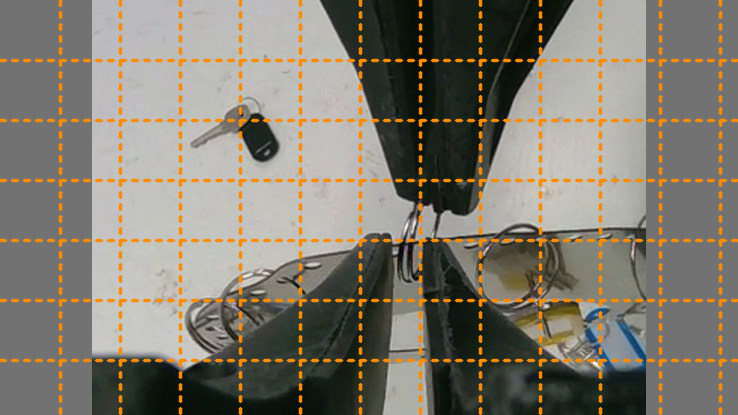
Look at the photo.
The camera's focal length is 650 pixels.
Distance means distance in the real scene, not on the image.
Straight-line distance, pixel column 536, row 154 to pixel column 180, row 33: 348 mm.
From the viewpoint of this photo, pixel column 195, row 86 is 550 mm away.
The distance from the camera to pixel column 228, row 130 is 514 mm.
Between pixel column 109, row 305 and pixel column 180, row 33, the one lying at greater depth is pixel column 180, row 33.
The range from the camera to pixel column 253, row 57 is 542 mm.
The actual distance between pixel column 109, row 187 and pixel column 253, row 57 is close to 153 mm.
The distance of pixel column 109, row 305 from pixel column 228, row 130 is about 153 mm.
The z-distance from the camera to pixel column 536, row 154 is 415 mm.
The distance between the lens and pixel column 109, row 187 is 530 mm.
